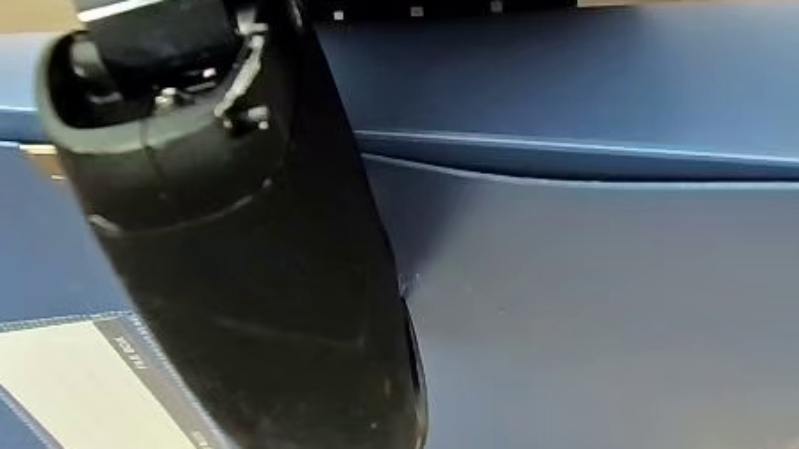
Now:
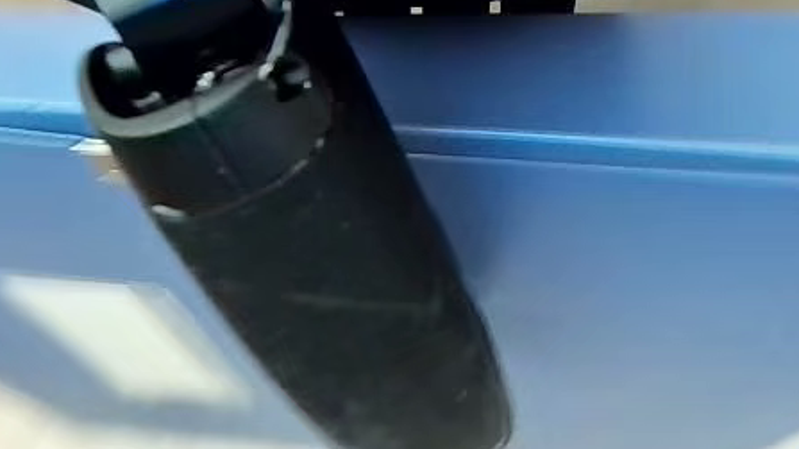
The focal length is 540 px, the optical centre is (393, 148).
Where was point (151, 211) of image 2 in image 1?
on the gripper
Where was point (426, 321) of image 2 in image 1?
on the gripper
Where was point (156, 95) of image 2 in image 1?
on the gripper
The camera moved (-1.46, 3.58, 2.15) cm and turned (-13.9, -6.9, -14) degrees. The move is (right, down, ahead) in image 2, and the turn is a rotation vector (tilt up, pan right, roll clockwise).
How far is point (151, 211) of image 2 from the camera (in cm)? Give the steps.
Same point in image 1: it moves with the camera, so can't triangulate
Estimated depth ≈ 5.7 cm
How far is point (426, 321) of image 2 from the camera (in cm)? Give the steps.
Same point in image 1: it moves with the camera, so can't triangulate
Estimated depth ≈ 7.0 cm
